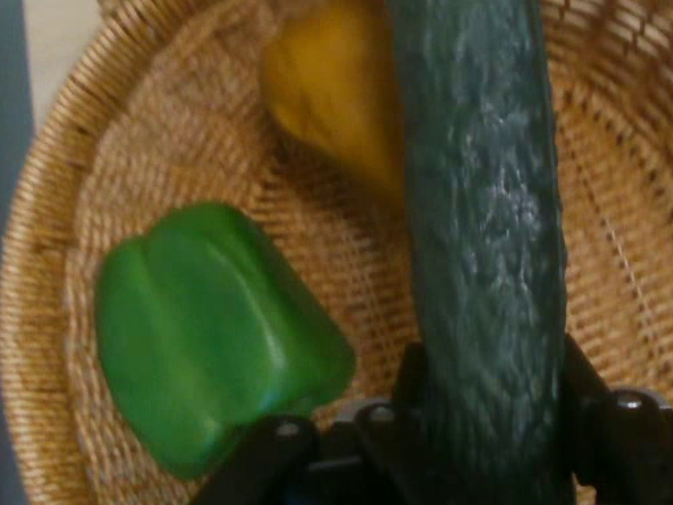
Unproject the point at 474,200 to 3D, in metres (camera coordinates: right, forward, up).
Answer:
(0.026, 0.148, 0.010)

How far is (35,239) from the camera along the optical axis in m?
0.256

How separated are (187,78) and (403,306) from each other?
108 mm

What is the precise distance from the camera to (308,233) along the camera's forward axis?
0.960 ft

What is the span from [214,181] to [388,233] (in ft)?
0.212

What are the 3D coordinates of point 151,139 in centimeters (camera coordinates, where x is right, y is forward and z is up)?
(-6.3, 27.5, 3.9)

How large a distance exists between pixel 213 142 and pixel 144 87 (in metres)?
0.030

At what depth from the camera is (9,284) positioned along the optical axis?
0.823ft

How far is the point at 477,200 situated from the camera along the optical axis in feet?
0.485

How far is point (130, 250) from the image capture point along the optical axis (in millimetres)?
256

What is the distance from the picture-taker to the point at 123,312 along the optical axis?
250mm

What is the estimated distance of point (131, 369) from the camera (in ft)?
0.812

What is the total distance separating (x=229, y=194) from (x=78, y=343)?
0.072 meters

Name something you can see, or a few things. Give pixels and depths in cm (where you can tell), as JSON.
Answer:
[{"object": "cucumber", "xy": [483, 198]}, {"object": "yellow-orange fruit", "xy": [336, 93], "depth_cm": 23.2}, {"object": "basket", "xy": [39, 331], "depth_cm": 25.9}, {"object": "green bell pepper", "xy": [209, 331], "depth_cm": 24.1}]

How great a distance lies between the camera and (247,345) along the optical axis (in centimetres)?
23.6
